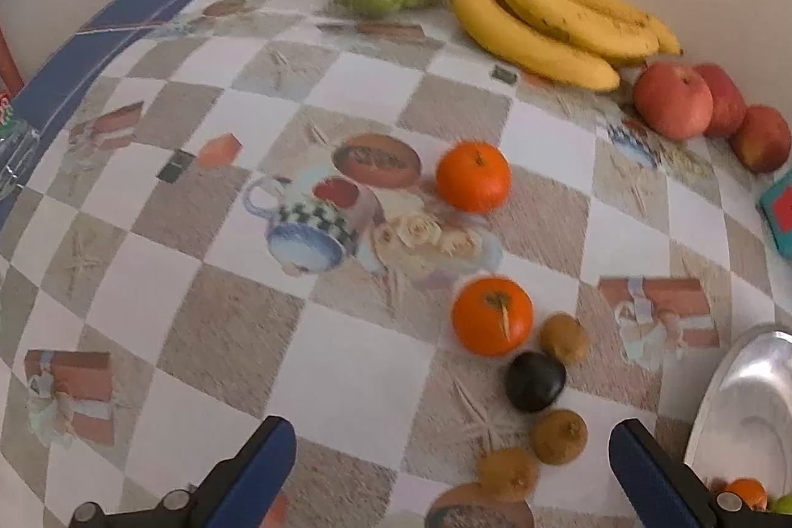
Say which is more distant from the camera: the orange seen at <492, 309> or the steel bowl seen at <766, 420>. the steel bowl
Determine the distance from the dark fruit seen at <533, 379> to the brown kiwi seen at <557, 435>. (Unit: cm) roughly 2.7 cm
